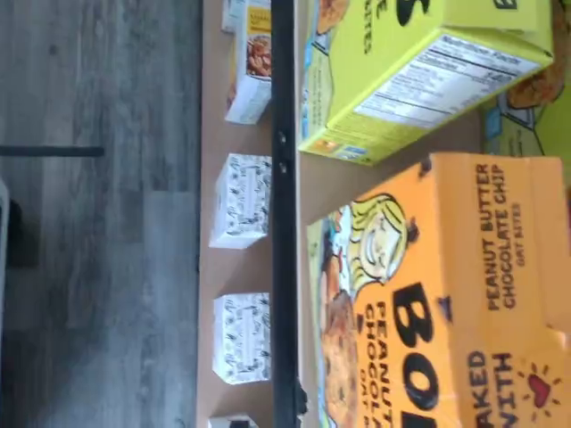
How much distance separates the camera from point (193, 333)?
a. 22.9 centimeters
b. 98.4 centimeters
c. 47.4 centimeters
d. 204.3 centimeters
b
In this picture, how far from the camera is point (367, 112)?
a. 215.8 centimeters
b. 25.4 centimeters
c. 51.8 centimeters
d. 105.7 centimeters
b
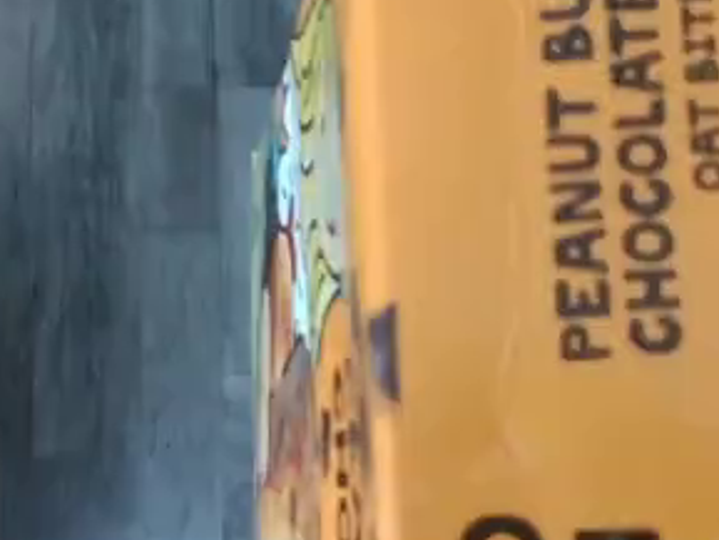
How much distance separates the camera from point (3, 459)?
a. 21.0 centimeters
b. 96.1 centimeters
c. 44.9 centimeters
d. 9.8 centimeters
b
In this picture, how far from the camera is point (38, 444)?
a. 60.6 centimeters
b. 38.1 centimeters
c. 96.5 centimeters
c
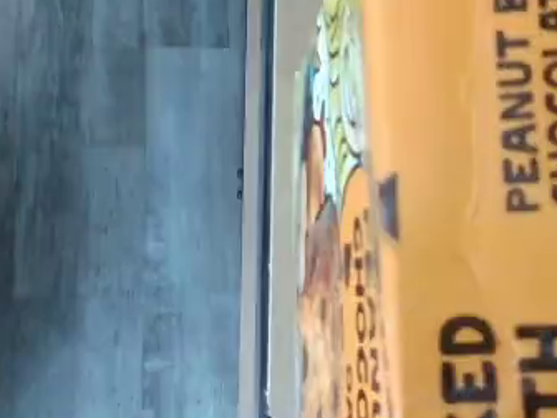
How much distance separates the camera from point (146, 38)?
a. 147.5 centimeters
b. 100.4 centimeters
b
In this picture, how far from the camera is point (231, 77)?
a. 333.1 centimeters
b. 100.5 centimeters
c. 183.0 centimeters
b
